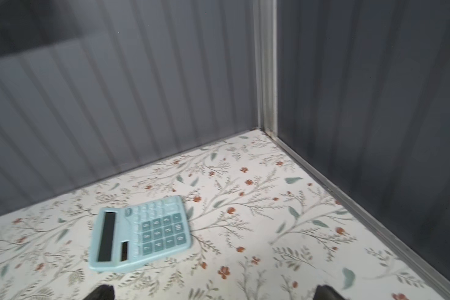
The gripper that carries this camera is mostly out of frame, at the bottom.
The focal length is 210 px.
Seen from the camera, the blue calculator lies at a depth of thirteen inches.
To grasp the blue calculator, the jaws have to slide left.
